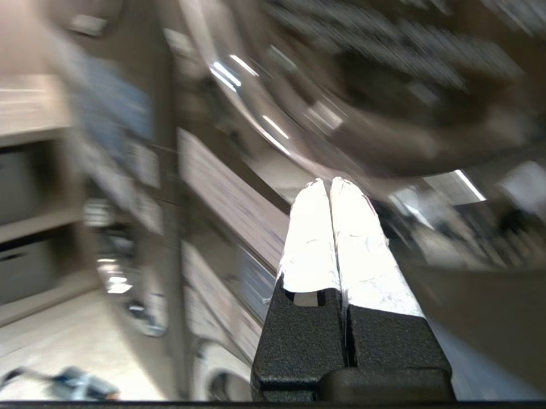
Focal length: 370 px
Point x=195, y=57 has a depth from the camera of 0.463 m.
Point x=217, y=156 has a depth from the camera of 0.511 m.
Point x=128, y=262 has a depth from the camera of 1.124 m.
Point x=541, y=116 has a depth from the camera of 0.226 m.
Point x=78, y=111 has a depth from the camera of 0.922 m.
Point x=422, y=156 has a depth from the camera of 0.283 m.
